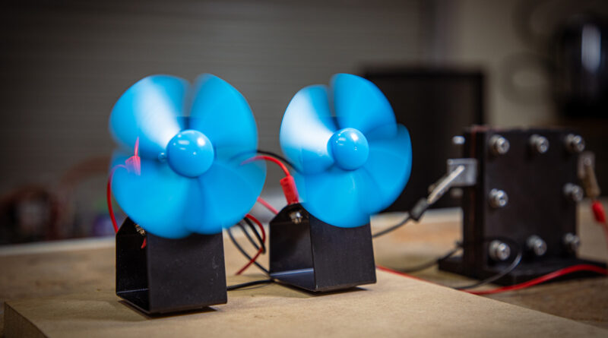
**Question:** What distance is the blue fan at (185, 156) from the camera at? No need to be exact. Write numbers in words.
**Answer:** Seventeen inches.

**Question:** Where along the depth axis is the spot at (138, 94), counting from the camera? No need to be exact. Write numbers in words.
**Answer:** Seventeen inches.

**Question:** the camera and the black metal stand at (169, 271) less than 30 inches apart? Reply YES or NO.
**Answer:** YES.

**Question:** Range to the spot at (223, 109)? No need to be exact. Write numbers in words.
**Answer:** Eighteen inches.

**Question:** what is distance of the spot at (316, 165) to the camera
No need to be exact. Write numbers in words.
**Answer:** Nineteen inches.

**Question:** The black metal stand at (169, 271) is how far from the spot at (138, 94)? No need to be exact. Write numbers in words.
**Answer:** Three inches.

